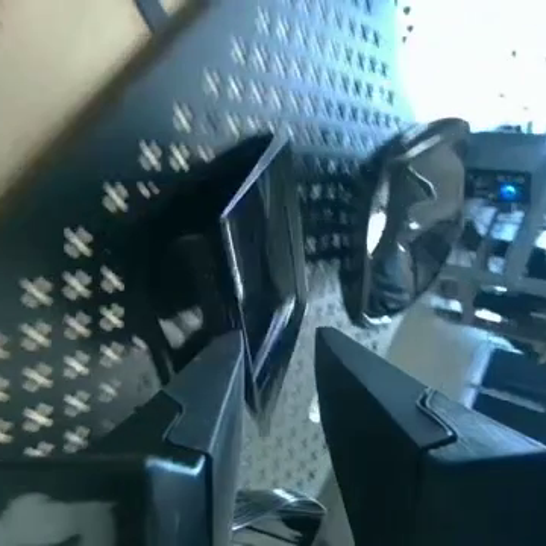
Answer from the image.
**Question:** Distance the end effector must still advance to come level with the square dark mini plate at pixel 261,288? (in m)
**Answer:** 0.053 meters

